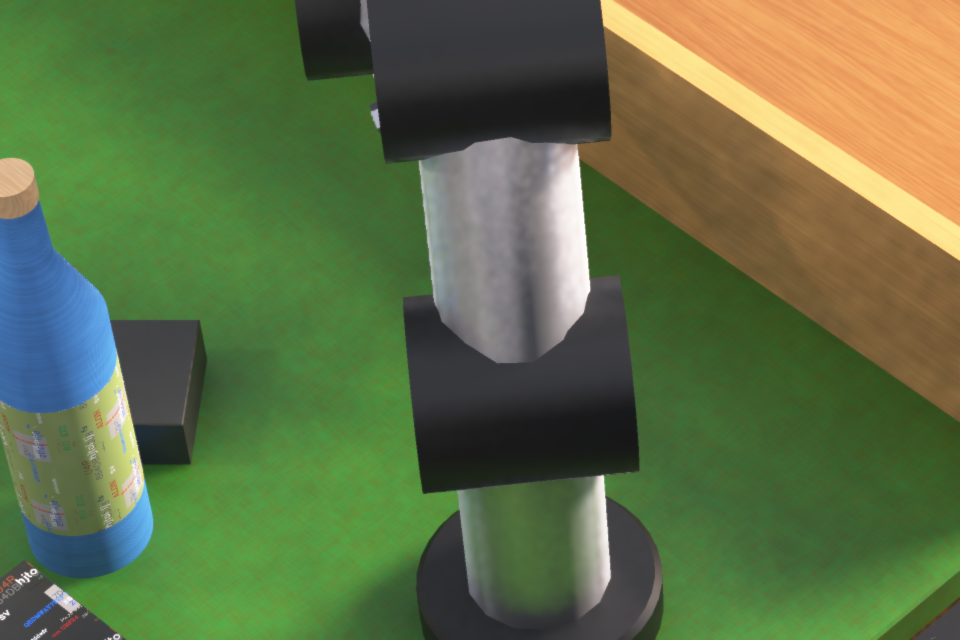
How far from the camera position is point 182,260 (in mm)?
2273

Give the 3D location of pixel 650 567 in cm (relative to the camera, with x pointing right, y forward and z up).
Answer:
(9.9, 202.8, -14.3)

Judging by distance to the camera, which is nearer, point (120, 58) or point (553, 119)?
point (553, 119)

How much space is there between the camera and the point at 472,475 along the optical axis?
6.176 feet

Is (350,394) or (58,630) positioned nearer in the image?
(58,630)

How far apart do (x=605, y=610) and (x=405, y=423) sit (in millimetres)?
220

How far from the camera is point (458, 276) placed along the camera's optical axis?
6.057 feet

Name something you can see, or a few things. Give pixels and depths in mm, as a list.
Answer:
- bottle [63,400]: 1983 mm

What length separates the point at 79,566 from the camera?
2089 mm

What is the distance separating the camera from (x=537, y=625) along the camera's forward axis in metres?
2.000

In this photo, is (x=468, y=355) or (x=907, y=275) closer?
(x=468, y=355)

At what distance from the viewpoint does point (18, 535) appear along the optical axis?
2.124 m

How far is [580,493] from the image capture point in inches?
76.11

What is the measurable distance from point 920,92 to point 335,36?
172.1 cm

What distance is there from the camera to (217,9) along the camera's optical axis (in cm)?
243.7

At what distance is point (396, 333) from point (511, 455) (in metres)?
0.357

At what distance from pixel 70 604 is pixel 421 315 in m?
0.292

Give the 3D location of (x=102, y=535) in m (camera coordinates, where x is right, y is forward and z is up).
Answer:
(-0.223, 2.073, -0.128)
